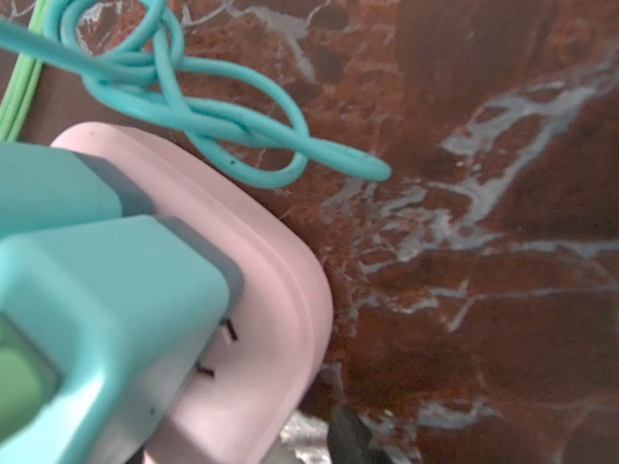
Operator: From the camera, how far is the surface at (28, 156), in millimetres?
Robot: 60 millimetres
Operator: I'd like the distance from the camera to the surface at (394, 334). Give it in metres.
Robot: 0.107 metres
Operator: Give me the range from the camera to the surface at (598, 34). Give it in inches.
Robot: 3.6 inches
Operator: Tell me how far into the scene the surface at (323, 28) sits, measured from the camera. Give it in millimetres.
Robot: 104 millimetres
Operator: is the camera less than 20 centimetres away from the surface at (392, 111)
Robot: Yes
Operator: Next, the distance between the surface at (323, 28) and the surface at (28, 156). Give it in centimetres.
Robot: 8.3 centimetres
